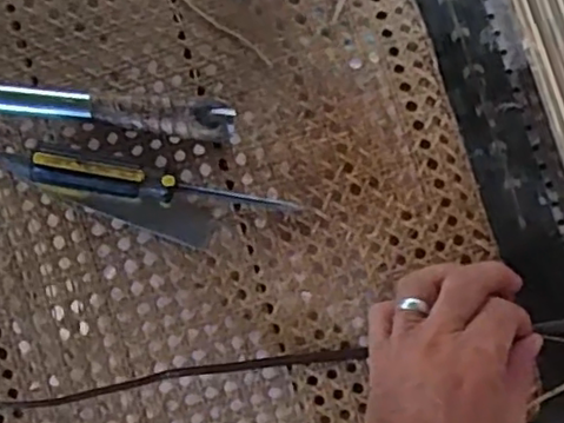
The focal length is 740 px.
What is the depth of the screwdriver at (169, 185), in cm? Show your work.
Edges: (30, 164), (302, 209)
Real size across the view ≈ 16.7 cm
Apparent size = √((302 − 30)² + (209 − 164)²) = 276 px
Distance = focal length × real size / apparent size = 740 × 16.7 / 276 = 44.8 cm
